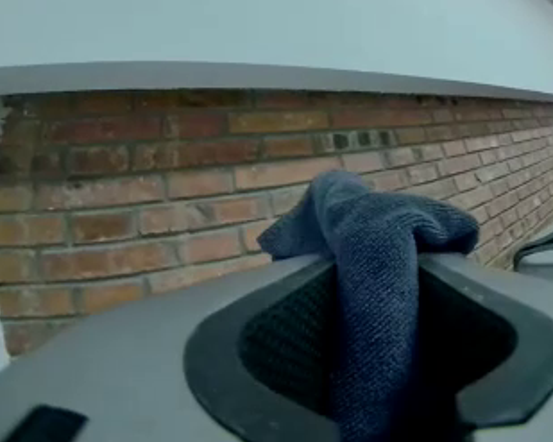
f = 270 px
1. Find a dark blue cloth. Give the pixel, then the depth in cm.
(382, 331), 10.0 cm
